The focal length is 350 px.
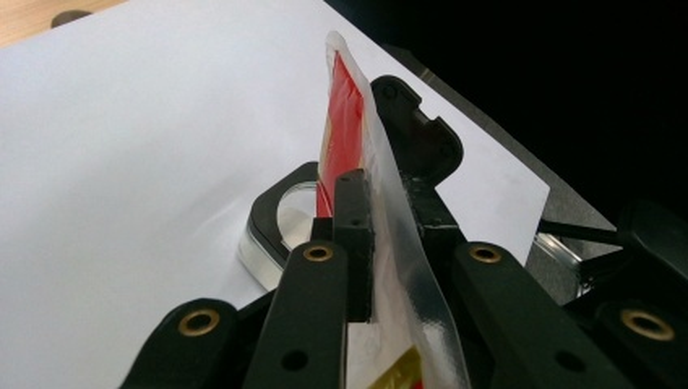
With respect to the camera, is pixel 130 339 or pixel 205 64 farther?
pixel 205 64

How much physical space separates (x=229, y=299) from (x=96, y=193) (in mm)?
129

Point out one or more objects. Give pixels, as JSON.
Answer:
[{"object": "sachet", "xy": [344, 122]}]

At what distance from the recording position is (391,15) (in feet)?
3.285

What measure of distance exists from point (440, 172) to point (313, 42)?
288mm

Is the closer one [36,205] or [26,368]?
[26,368]

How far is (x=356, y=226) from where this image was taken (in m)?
0.086

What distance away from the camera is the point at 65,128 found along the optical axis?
278 mm

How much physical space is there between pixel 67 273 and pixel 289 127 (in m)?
0.216

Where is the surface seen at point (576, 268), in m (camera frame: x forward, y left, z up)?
(1.312, -0.883, -0.281)

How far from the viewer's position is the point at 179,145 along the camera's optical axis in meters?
0.306

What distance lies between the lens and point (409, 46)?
1.064 m

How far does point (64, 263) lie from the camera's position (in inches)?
9.41

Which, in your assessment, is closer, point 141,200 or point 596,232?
point 141,200

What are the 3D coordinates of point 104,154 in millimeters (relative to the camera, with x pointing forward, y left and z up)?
(280, 191, 31)

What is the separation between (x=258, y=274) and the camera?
0.858 ft

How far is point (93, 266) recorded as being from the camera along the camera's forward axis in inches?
9.61

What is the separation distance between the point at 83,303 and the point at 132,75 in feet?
0.665
